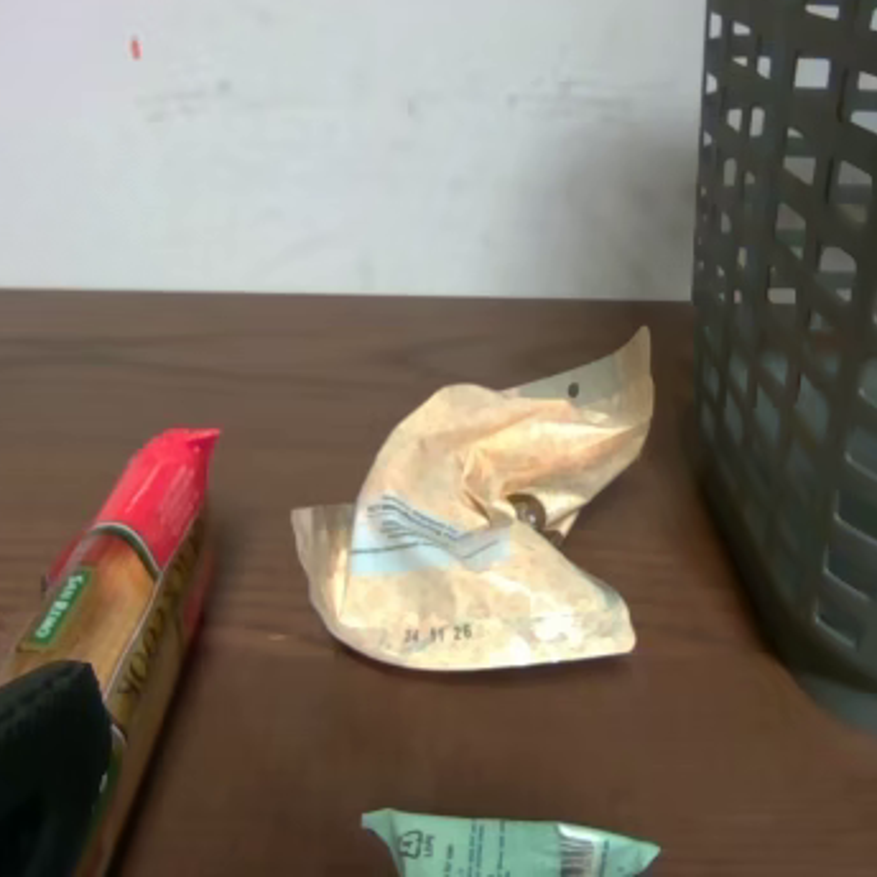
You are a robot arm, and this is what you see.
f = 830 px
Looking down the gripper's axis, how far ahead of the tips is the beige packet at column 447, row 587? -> About 173 mm
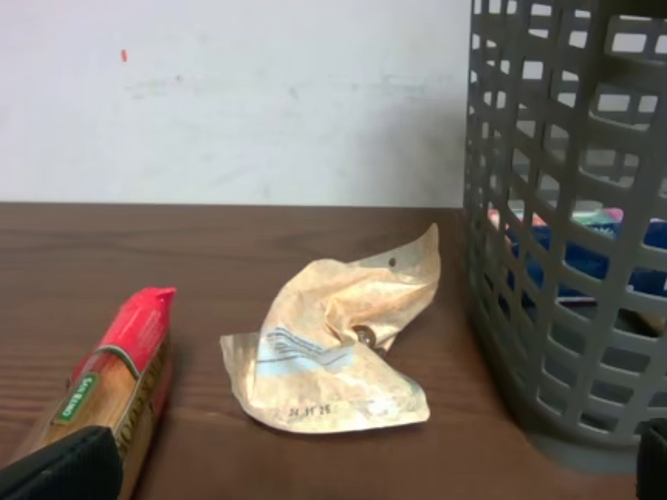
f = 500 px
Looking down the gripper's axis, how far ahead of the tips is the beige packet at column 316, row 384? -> About 171 mm
